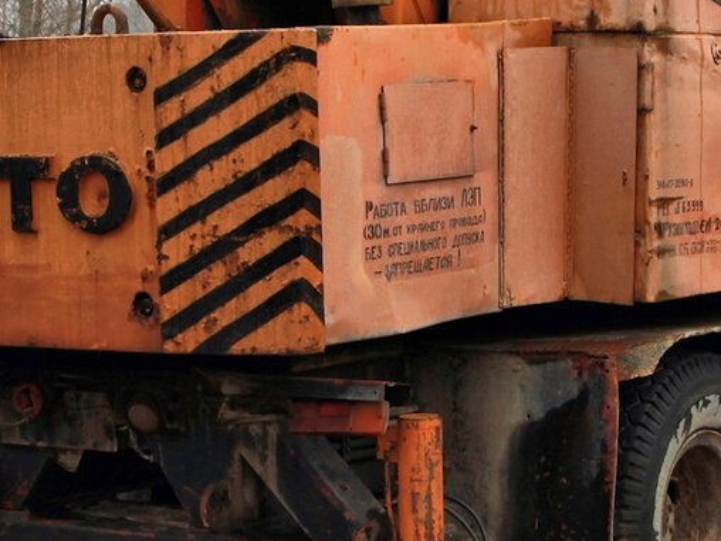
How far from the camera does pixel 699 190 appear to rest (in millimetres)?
5936

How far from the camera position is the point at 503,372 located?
5.67 meters

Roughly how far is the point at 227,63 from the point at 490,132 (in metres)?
0.91

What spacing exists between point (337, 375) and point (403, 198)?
704 millimetres

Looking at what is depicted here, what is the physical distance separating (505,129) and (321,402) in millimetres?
1003

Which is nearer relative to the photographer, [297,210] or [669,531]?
[297,210]

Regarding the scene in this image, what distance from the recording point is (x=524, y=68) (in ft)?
18.4

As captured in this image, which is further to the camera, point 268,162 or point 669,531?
point 669,531

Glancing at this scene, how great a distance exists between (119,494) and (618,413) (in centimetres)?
166

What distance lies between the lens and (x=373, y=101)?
5.05 m

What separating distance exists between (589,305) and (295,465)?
5.14 feet

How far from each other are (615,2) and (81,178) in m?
1.69

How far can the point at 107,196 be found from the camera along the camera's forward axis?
17.0ft

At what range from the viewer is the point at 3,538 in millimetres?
5780

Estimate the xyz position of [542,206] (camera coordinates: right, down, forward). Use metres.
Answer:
(0.55, -0.19, 5.71)

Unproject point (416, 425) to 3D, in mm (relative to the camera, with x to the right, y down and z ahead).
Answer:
(152, 416, 5163)

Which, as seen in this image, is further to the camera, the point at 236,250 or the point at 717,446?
the point at 717,446

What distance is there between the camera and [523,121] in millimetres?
5601

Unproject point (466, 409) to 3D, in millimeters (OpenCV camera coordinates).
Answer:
(318, 417, 5728)

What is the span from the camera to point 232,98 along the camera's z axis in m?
4.96

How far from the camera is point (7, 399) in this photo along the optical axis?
582 centimetres
